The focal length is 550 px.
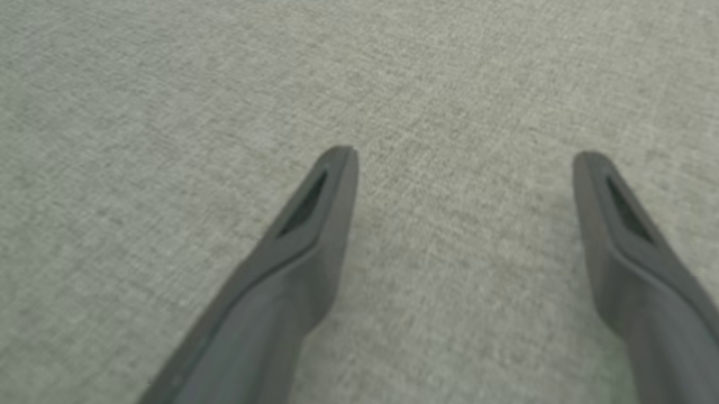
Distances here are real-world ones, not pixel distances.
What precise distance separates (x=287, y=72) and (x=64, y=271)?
68 millimetres

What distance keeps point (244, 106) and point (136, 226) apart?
0.039m

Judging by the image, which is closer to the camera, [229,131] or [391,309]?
[391,309]

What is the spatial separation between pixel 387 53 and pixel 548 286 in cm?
8.5

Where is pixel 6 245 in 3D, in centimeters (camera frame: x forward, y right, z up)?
(12.0, -6.7, -0.8)

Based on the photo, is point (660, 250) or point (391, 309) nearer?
point (660, 250)

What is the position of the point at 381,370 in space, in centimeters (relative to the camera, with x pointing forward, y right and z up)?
(9.0, 0.4, -2.6)

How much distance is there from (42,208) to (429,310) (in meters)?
0.083

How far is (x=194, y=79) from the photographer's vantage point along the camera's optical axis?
0.152 m

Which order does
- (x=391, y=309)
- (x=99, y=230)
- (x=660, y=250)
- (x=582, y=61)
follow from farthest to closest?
(x=582, y=61) → (x=99, y=230) → (x=391, y=309) → (x=660, y=250)

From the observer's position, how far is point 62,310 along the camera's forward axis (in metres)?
0.107

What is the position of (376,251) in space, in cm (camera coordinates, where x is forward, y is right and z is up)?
(10.5, 0.3, -0.9)

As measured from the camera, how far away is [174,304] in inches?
4.11

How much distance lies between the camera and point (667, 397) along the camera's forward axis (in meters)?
0.064

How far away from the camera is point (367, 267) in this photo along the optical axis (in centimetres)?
10.3

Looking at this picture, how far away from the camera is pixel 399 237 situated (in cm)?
10.7

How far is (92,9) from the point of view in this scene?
0.185 metres

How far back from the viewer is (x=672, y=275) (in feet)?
0.234

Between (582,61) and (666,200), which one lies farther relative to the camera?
(582,61)

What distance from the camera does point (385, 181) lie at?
117 millimetres

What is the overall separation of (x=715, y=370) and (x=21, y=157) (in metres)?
0.144

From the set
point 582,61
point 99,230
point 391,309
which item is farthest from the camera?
point 582,61

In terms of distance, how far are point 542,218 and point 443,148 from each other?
2.9 centimetres
